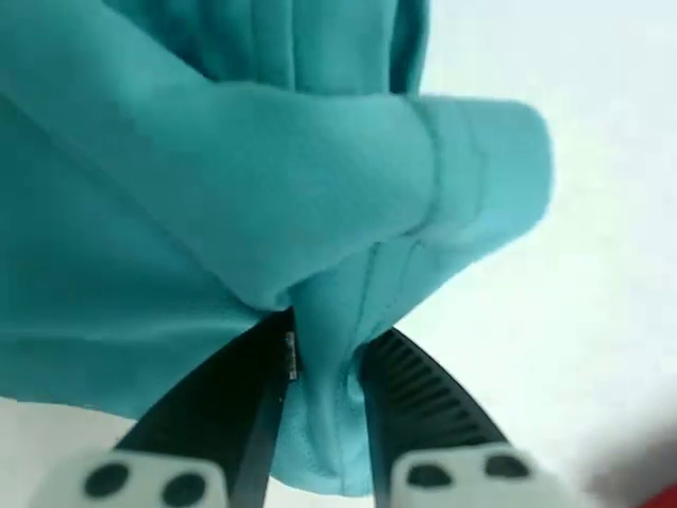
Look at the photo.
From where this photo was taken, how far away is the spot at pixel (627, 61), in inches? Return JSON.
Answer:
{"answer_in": 5}
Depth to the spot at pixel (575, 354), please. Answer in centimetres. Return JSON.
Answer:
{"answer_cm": 18}
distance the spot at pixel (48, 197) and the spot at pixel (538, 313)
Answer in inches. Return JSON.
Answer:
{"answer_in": 7}
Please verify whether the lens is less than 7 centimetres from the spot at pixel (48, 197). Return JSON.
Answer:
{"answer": false}
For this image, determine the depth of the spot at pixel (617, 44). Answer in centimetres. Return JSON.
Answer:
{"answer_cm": 13}
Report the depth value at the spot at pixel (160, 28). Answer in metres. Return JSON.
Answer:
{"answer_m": 0.13}
